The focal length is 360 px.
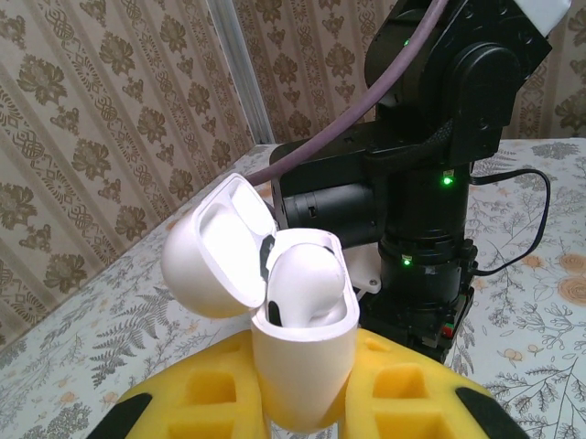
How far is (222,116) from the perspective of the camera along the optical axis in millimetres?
864

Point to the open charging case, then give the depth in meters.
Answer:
[307, 351], 0.061 meters

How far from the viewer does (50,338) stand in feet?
1.623

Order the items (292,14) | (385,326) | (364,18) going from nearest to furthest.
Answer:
(385,326), (364,18), (292,14)

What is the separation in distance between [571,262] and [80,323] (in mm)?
628

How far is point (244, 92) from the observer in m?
0.897

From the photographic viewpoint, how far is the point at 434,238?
22.7 cm

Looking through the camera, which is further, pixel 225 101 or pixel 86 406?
pixel 225 101

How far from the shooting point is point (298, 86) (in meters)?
0.840

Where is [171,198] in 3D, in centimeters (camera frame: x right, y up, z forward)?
(-26.6, 4.7, 76.1)

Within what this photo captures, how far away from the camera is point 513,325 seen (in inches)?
13.29

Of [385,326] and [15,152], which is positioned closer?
[385,326]

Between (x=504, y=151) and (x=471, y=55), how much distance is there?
1.659 feet

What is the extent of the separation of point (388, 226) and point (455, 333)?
0.090 m

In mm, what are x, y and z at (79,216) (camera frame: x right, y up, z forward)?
(-371, 6, 605)

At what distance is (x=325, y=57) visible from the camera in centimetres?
76.4

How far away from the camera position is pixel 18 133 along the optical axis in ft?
1.715

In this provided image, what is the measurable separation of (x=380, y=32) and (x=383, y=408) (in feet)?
0.724
